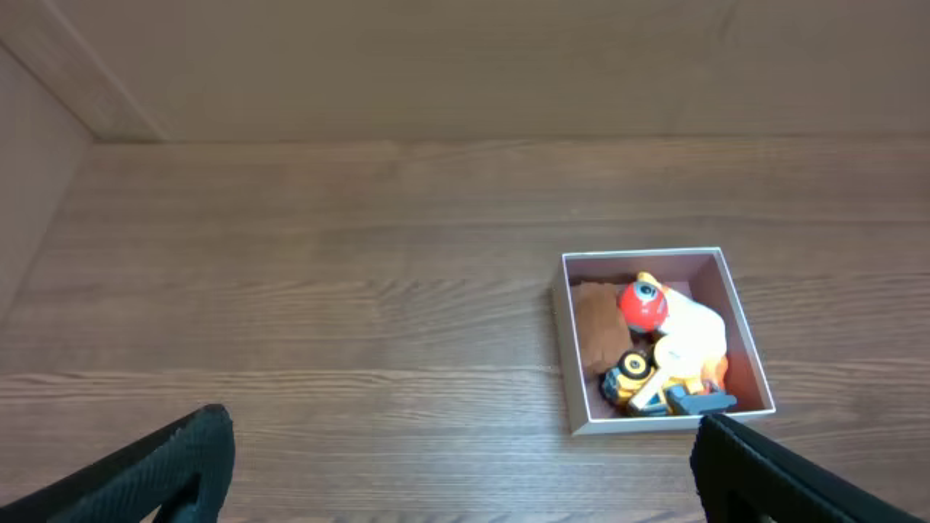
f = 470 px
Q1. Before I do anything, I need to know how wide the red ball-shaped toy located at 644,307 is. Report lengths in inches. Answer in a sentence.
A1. The red ball-shaped toy located at 644,307 has a width of 2.1 in.

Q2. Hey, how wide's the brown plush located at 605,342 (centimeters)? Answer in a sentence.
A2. The estimated width of the brown plush located at 605,342 is 5.6 cm.

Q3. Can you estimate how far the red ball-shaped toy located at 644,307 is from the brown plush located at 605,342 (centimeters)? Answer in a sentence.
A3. distance from the brown plush located at 605,342 to the red ball-shaped toy located at 644,307 is roughly 6.2 cm

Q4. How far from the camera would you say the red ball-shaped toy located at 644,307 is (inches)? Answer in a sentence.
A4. The red ball-shaped toy located at 644,307 appears at a camera distance of 21.0 in.

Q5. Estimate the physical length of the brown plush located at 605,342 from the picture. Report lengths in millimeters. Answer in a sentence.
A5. Measured along its longest side, the brown plush located at 605,342 is about 98 mm.

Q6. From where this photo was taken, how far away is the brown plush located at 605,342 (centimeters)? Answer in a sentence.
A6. Along the camera's viewing axis, the brown plush located at 605,342 is 52.2 cm out.

